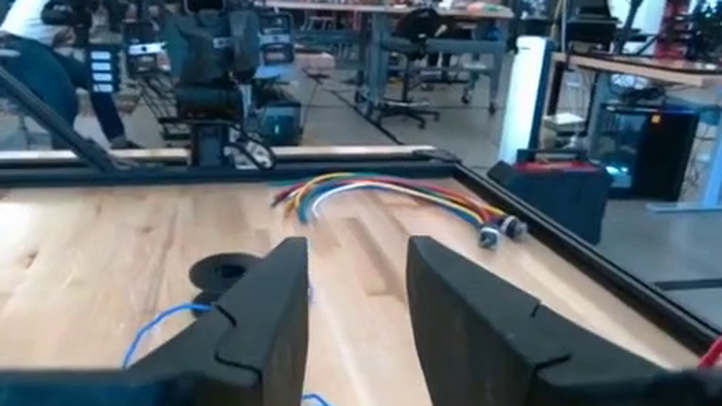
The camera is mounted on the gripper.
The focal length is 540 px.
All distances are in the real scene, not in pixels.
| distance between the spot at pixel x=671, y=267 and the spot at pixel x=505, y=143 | 89.0 cm |
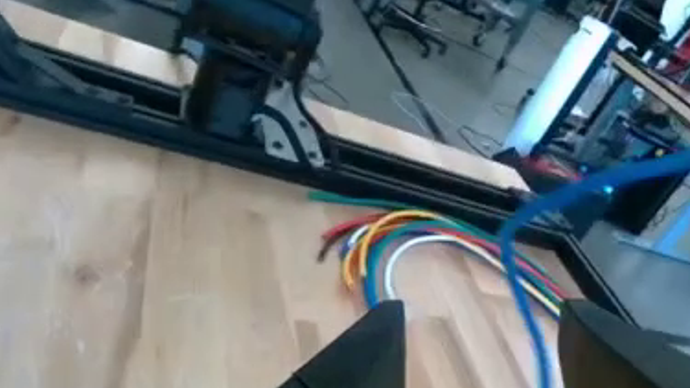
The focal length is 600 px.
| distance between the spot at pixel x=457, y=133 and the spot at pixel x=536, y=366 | 302.5 cm |
